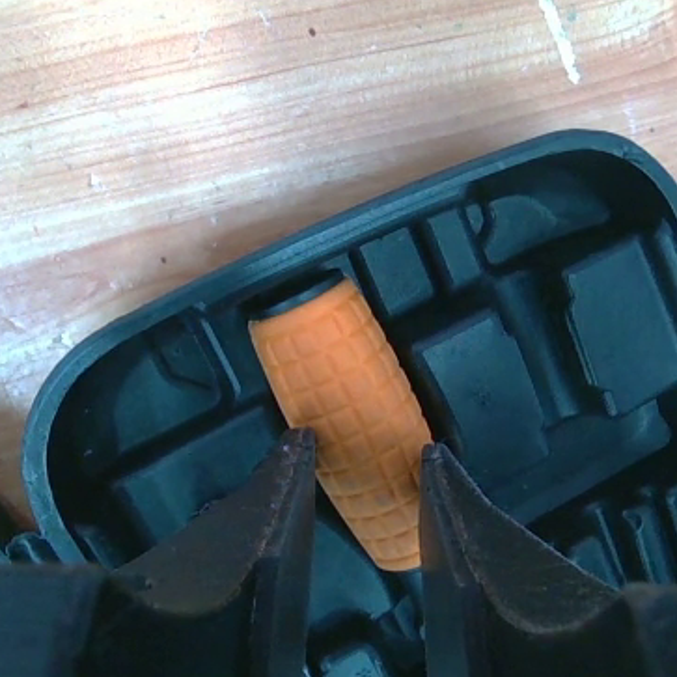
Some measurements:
How far is the orange grid-textured handle from where the fingertips are, in centimeters?
Answer:
about 1.7cm
does the black tool case at <536, 280> fall within 10cm of gripper tips
Answer:
yep
